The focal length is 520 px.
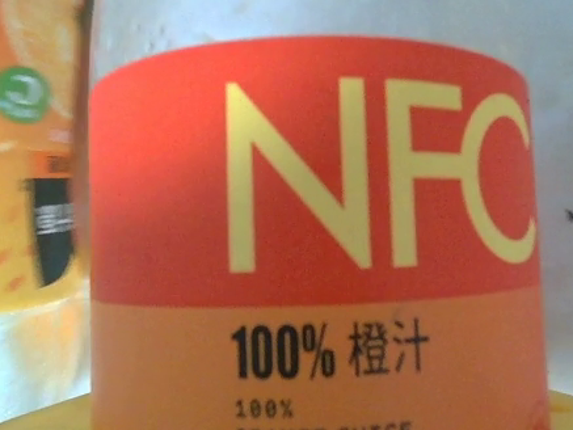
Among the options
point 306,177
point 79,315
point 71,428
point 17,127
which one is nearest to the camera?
point 306,177

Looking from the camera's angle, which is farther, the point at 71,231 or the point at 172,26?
the point at 71,231

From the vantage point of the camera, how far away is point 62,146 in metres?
0.156

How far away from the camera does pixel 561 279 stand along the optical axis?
0.107 meters

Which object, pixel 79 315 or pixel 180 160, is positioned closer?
pixel 180 160

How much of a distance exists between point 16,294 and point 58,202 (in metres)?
0.028

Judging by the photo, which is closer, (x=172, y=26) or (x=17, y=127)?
(x=172, y=26)

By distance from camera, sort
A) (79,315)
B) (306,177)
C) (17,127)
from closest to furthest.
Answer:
(306,177), (17,127), (79,315)

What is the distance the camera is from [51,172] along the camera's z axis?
154mm

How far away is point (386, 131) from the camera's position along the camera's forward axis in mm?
49

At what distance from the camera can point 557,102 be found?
0.349ft

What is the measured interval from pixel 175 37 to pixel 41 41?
0.339ft

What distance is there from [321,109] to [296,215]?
0.034 feet

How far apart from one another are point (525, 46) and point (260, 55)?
0.274 ft

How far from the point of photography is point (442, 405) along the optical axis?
4.9 cm

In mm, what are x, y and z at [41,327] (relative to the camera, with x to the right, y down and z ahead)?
(-70, 32, 153)

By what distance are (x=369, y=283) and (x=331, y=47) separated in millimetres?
23

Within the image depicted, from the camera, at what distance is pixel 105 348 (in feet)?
0.191

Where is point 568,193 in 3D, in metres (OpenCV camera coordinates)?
(0.060, -0.005, 0.106)

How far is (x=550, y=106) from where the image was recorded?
10.7 cm

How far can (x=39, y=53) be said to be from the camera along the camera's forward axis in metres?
0.145

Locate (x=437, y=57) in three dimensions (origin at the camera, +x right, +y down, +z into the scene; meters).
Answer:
(0.015, -0.016, 0.051)

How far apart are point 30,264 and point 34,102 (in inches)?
1.75
